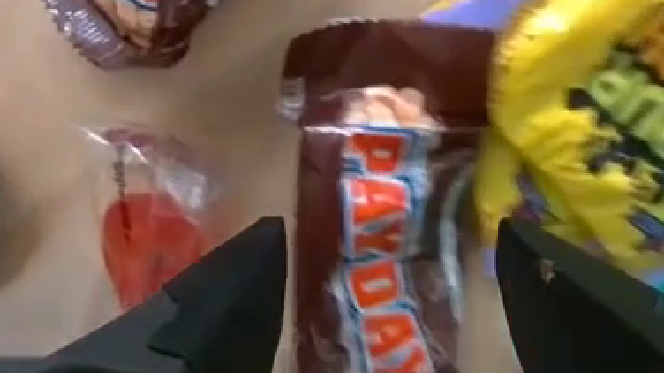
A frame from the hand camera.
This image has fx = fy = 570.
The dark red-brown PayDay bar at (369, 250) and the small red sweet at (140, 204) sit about 0.051m from each other.
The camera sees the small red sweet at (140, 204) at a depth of 0.124m.
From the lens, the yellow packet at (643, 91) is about 0.101m away.
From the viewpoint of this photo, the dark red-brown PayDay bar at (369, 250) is 0.110m away.
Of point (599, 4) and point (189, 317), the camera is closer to point (189, 317).
